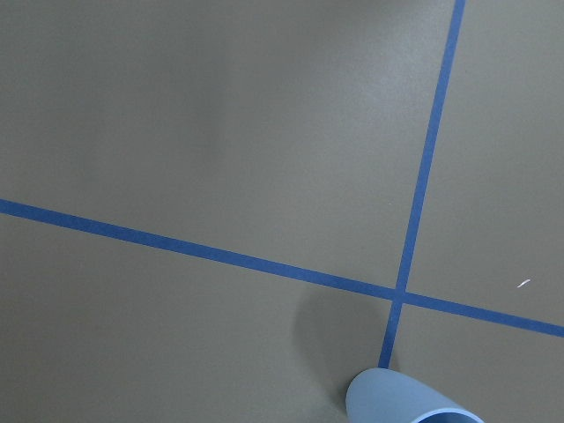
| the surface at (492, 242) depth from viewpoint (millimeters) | 377 |
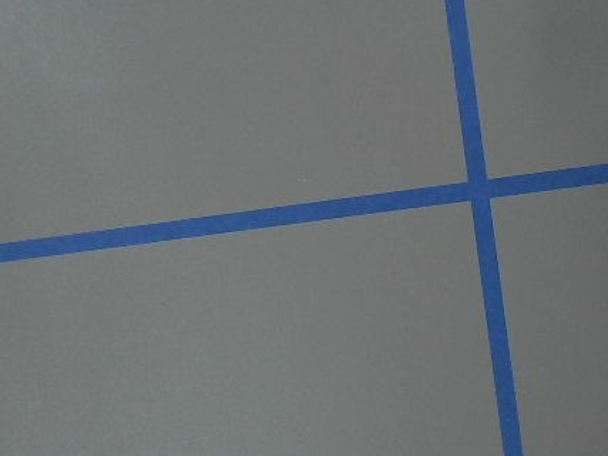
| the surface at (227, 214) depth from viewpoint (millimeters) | 359 |
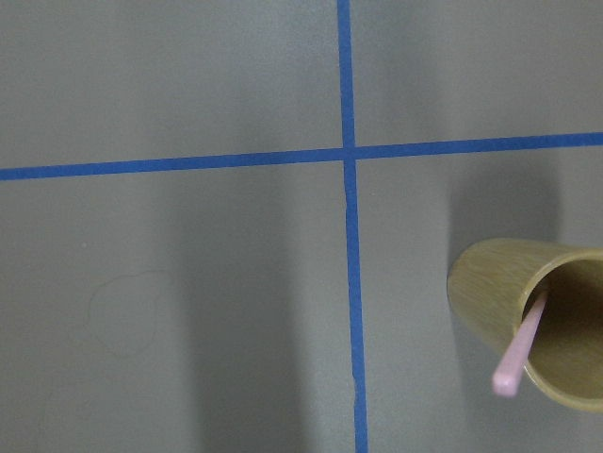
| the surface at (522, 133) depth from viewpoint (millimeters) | 338 |
